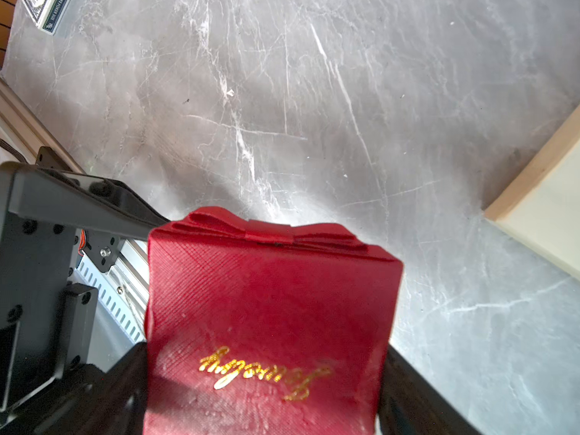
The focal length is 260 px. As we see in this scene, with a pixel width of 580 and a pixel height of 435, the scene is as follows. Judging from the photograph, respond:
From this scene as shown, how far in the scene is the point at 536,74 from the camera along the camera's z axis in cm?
18.6

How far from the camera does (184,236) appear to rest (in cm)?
8.3

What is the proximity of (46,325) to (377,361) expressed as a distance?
0.176 metres

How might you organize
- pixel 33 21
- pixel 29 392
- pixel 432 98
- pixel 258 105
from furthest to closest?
pixel 33 21, pixel 258 105, pixel 432 98, pixel 29 392

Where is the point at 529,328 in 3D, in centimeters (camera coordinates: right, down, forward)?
(16.8, 7.3, 20.5)

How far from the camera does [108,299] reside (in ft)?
1.105

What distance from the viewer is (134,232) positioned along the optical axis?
0.386 feet

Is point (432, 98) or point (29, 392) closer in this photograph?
point (29, 392)

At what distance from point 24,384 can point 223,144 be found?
21.8 centimetres

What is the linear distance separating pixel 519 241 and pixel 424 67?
129mm

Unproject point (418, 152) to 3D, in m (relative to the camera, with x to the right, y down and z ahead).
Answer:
(0.098, -0.048, 0.210)

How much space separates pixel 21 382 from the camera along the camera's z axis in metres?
0.125

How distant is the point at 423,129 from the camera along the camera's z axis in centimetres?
20.7

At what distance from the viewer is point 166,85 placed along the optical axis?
0.884ft

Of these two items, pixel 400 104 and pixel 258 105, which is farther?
pixel 258 105

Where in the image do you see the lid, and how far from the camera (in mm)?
(271, 294), 84 mm

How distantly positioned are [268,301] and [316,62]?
0.679 feet

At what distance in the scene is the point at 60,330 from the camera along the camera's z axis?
0.481 ft
